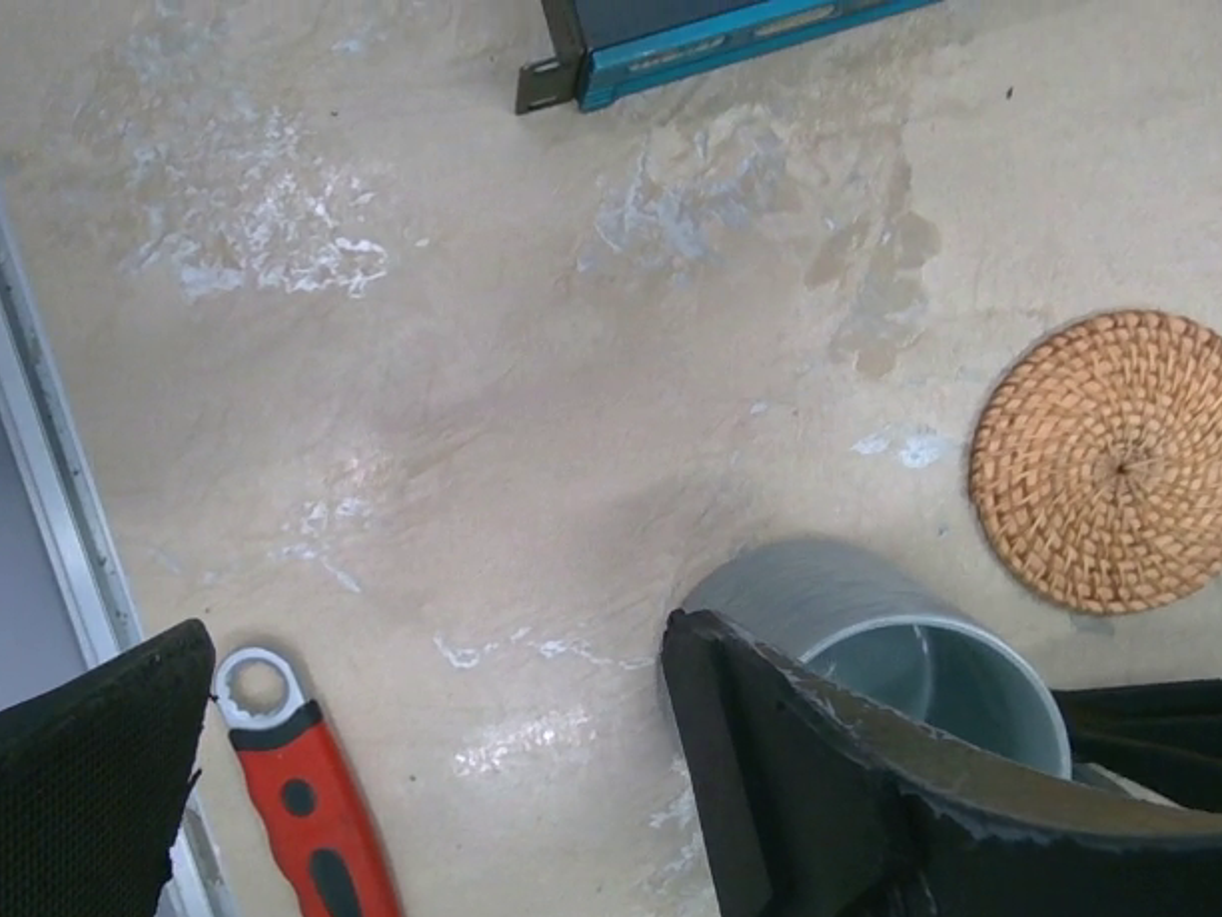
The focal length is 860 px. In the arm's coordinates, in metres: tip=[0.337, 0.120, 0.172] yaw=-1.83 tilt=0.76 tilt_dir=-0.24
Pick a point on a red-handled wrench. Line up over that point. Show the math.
Red-handled wrench: at (300, 784)
Where the gripper would land: (483, 525)
Error right in the picture ~ -0.064 m
Error up in the picture ~ -0.090 m
Picture right, in the arm's axes = (cos(yaw), sin(yaw)) = (cos(-1.83), sin(-1.83)) = (-0.256, -0.967)
Picture up, in the arm's axes = (-sin(yaw), cos(yaw)) = (0.967, -0.256)
Move = error right * picture right + error up * picture up = -0.064 * (-0.256, -0.967) + (-0.090) * (0.967, -0.256) = (-0.071, 0.085) m
New position = tip + move = (0.337, 0.120) + (-0.071, 0.085) = (0.266, 0.205) m
Distance to move = sqrt((-0.071)**2 + 0.085**2) = 0.111 m
Lined up already (within 0.02 m)? 0.111 >= 0.02, so no
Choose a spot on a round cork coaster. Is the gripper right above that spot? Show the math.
Round cork coaster: at (1123, 438)
Where the gripper would land: (483, 525)
Error right in the picture ~ 0.225 m
Error up in the picture ~ 0.032 m
Picture right, in the arm's axes = (cos(yaw), sin(yaw)) = (cos(-1.83), sin(-1.83)) = (-0.256, -0.967)
Picture up, in the arm's axes = (-sin(yaw), cos(yaw)) = (0.967, -0.256)
Move = error right * picture right + error up * picture up = 0.225 * (-0.256, -0.967) + 0.032 * (0.967, -0.256) = (-0.027, -0.226) m
New position = tip + move = (0.337, 0.120) + (-0.027, -0.226) = (0.310, -0.106) m
Distance to move = sqrt((-0.027)**2 + (-0.226)**2) = 0.228 m
Lined up (within 0.02 m)? 0.228 >= 0.02, so no
